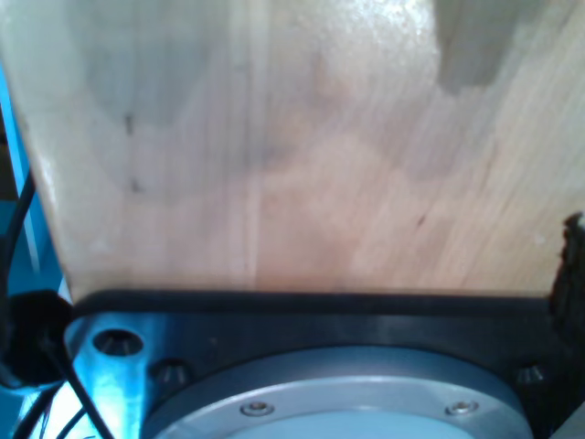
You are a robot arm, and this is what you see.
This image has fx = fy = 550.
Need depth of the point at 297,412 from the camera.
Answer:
Roughly 14.1 cm.
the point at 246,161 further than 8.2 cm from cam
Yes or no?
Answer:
Yes.
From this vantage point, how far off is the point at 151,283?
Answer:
Roughly 13.0 cm.
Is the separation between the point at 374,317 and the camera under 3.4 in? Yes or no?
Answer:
No.
